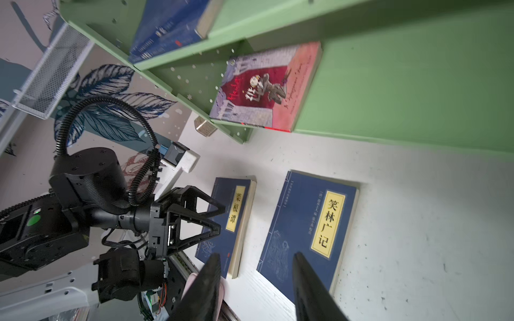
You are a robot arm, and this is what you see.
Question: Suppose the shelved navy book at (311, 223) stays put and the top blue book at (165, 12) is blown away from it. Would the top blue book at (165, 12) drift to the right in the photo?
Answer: no

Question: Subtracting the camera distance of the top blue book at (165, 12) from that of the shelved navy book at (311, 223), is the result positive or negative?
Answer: positive

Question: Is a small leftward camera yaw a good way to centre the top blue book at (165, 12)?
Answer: yes

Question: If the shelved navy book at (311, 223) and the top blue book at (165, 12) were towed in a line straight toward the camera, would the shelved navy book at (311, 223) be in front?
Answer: no

